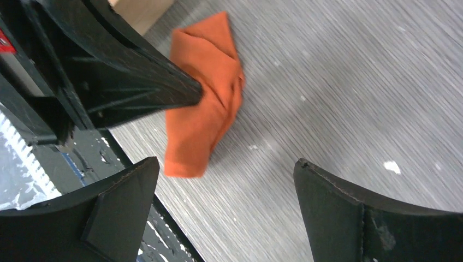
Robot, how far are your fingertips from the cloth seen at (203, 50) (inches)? 3.6 inches
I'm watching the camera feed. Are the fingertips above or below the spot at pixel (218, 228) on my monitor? above
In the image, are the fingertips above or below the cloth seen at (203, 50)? below
